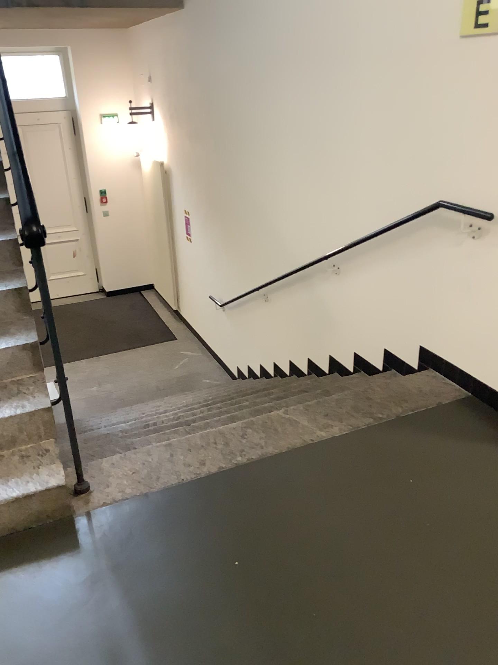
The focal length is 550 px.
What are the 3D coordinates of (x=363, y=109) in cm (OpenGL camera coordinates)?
(64, 120, -305)

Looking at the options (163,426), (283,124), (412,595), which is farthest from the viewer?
(283,124)

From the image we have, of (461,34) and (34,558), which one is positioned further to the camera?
(461,34)

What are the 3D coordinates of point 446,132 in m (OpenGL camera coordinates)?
(0.91, 0.88, -2.52)

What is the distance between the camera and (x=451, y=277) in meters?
2.68

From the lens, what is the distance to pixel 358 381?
3.03 m

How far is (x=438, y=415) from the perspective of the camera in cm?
256

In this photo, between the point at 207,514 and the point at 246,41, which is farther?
the point at 246,41

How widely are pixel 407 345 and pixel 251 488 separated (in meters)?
1.41

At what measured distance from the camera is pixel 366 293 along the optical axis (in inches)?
134

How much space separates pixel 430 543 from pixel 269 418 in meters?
0.98

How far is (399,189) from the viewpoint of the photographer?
2.91 metres

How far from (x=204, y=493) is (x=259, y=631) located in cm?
61

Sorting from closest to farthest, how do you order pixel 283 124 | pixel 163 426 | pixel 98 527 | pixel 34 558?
1. pixel 34 558
2. pixel 98 527
3. pixel 163 426
4. pixel 283 124

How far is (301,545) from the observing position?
6.13 ft

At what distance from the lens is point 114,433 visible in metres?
2.92

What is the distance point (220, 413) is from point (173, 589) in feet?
4.68

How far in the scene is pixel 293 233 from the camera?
409cm

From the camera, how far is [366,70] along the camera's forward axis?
9.75 ft

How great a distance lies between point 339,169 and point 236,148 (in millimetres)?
1640

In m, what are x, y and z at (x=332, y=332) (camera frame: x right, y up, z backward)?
(0.59, -0.05, -3.86)

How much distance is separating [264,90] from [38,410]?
2983mm

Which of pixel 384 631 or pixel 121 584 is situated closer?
pixel 384 631
